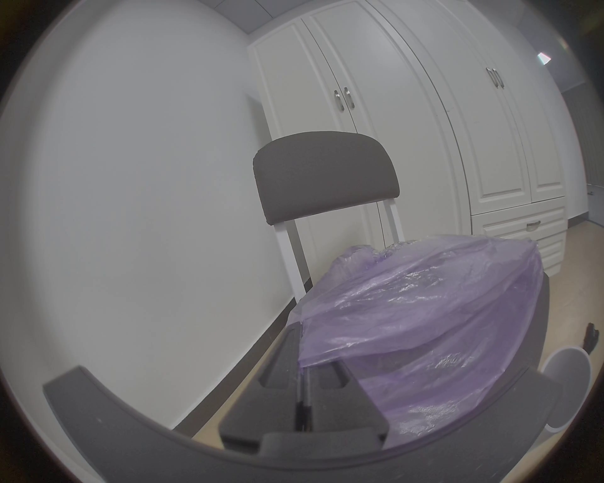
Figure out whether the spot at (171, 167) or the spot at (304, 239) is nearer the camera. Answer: the spot at (171, 167)
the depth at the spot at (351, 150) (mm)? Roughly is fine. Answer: 372 mm
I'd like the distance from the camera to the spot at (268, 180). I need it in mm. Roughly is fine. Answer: 318 mm
